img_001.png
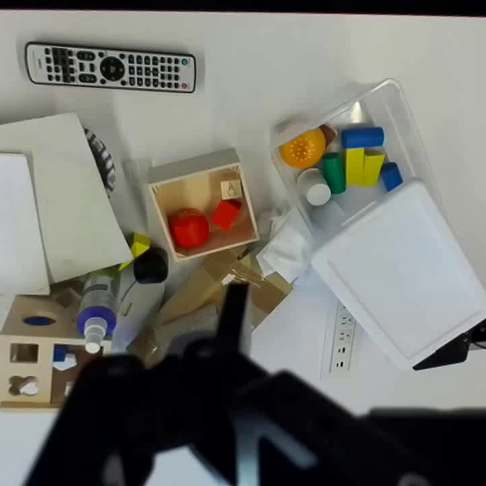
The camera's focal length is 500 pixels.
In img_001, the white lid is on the right.
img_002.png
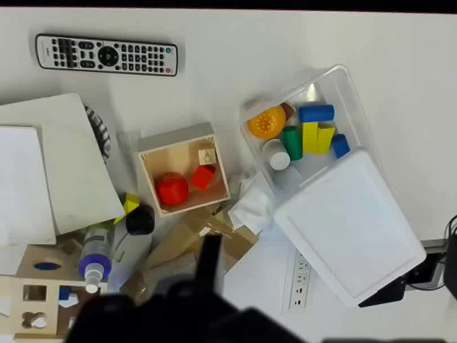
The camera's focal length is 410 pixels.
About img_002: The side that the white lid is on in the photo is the right.
